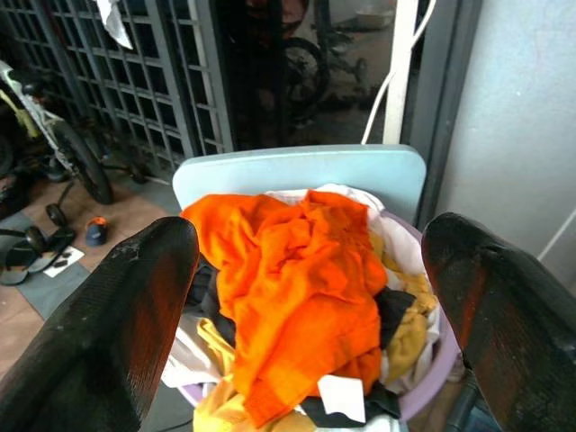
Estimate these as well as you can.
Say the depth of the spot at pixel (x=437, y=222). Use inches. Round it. 4 inches
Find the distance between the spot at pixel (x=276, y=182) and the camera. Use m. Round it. 0.55 meters
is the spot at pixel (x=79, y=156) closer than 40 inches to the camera no
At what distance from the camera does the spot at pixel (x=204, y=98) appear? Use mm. 1336 millimeters
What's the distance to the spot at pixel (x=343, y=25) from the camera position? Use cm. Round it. 100 centimeters
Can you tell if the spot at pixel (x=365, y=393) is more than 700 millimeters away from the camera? no
